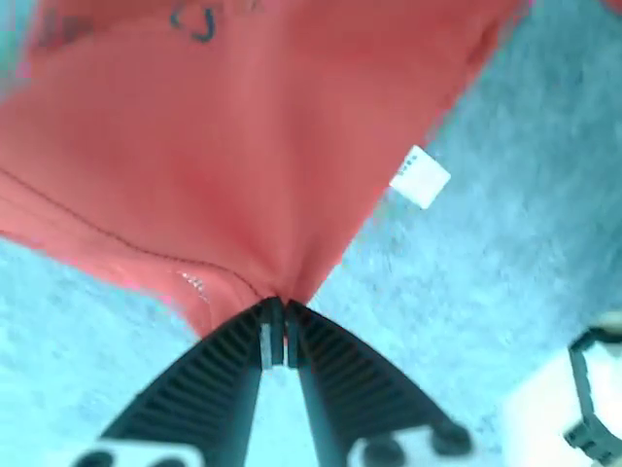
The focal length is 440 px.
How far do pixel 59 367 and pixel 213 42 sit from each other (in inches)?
5.85

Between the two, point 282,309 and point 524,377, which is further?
point 524,377

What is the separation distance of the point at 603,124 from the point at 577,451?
17.6 cm

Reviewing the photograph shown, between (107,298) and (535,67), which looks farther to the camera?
(107,298)

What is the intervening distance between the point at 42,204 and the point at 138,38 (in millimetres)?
62

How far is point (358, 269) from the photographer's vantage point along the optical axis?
0.593 feet

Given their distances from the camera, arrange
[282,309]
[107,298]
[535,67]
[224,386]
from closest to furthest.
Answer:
[224,386] → [282,309] → [535,67] → [107,298]

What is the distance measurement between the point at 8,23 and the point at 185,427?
0.14 m

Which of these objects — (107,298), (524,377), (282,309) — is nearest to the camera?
(282,309)

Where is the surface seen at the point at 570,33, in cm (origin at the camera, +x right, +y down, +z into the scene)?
(9.0, -6.9, 15.1)

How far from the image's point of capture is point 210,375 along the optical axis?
9.8cm

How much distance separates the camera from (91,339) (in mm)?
184

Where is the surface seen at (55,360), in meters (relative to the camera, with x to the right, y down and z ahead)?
(-0.107, 0.054, 0.186)

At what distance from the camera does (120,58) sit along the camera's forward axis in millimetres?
133

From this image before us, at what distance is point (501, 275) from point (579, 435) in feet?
0.38

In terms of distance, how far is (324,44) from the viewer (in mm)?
135

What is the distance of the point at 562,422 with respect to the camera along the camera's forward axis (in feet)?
0.74

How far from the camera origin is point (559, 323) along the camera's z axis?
0.648 ft

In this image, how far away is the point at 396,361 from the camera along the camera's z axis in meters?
0.20

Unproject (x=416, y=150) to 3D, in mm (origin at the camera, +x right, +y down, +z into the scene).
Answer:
(39, -30, 158)

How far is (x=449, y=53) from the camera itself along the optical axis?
5.55 inches
